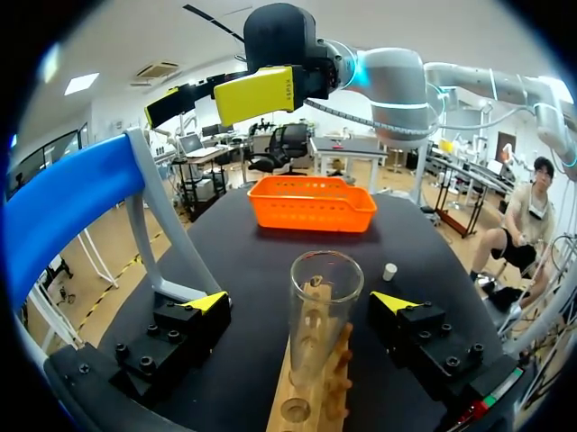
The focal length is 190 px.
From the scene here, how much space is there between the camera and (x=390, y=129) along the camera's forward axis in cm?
23.1

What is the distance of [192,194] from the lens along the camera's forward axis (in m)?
2.149

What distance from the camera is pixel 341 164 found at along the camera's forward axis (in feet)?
11.993

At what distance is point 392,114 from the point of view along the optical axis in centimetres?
23.1

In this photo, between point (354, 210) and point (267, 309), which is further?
point (354, 210)

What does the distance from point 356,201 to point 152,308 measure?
55.1 cm

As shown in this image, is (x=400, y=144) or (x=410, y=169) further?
(x=410, y=169)

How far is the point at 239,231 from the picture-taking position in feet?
1.476

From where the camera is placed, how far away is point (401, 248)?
38.1 cm

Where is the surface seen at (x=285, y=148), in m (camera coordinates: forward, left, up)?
(3.081, 0.206, 1.296)

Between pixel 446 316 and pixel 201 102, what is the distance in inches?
266.76

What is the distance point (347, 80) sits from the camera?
0.747ft

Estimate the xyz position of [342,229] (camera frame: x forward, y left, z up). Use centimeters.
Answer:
(43.8, -10.4, -1.2)

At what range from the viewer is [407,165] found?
4.350 meters

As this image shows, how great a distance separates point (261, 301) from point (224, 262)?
12.6cm

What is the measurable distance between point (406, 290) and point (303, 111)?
5.187m

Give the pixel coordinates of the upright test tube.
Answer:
(323, 316)

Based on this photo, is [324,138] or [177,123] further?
[177,123]
